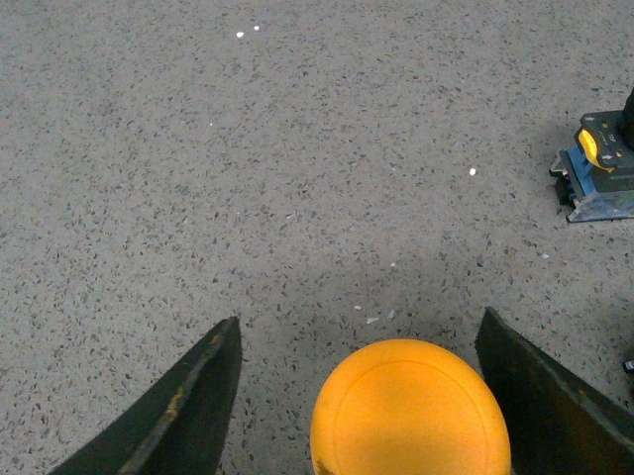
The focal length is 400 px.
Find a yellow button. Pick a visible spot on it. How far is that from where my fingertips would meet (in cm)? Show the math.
Where the fingertips would meet: pixel (351, 326), depth ≈ 10.2 cm
Yellow button: pixel (403, 408), depth ≈ 7.4 cm
Ahead = object depth − fingertip depth = 7.4 − 10.2 = -2.8 cm
Right of the fingertips ≈ 0.7 cm
Down from the fingertips ≈ 1.0 cm
Total distance = √(ahead² + right² + down²) = √((-2.8)² + 0.7² + 1.0²) = 3.1 cm
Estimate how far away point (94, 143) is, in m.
0.217
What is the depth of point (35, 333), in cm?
17.0
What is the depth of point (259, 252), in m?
0.176
